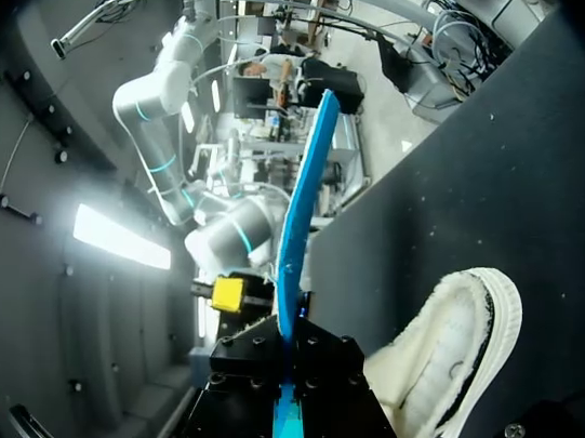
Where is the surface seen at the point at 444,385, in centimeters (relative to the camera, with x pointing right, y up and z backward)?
(14.8, -15.3, -13.6)

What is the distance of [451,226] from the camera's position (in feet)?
0.603

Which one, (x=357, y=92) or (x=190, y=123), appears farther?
(x=190, y=123)

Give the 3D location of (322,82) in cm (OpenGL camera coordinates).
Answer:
(27.8, 124.0, -179.8)

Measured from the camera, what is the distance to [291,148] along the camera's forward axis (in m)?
2.165

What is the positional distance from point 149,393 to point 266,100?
5307 millimetres

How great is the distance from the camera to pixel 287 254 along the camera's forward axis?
8.9 centimetres

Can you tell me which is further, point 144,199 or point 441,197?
point 144,199

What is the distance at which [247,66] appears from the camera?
7.604 feet

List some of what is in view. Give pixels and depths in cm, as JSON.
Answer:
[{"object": "insole", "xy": [301, 220], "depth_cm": 8.8}]

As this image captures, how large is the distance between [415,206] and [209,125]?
5.497 meters

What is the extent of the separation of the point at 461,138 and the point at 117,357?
424.7 centimetres

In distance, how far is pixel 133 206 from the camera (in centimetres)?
289.3

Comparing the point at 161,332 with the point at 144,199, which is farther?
the point at 161,332

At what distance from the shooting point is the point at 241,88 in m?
1.901

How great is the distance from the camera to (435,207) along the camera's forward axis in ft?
0.688

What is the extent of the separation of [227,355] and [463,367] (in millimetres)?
143

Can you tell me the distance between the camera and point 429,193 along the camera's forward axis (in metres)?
0.219
